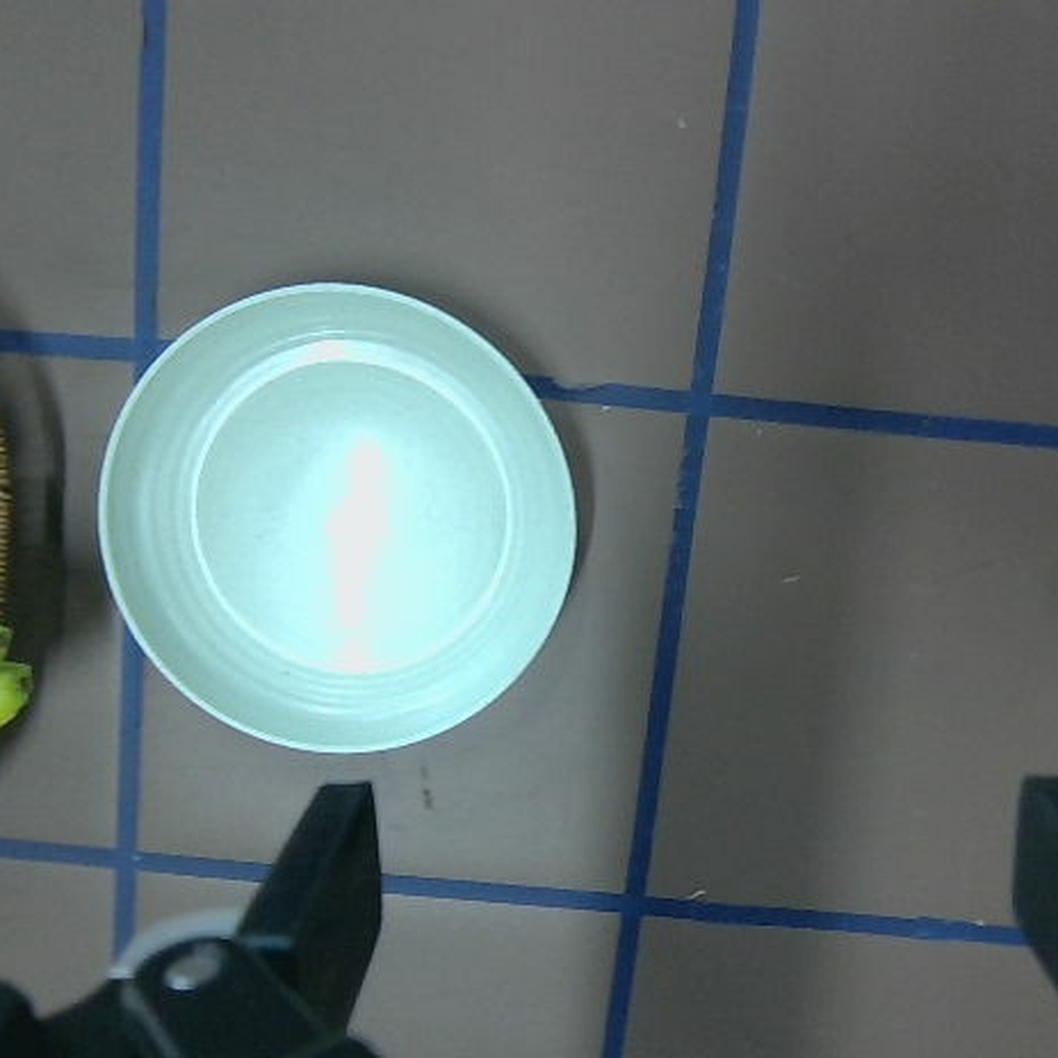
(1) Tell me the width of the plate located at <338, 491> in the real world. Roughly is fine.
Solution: about 20 cm
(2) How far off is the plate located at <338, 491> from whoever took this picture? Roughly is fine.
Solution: about 46 cm
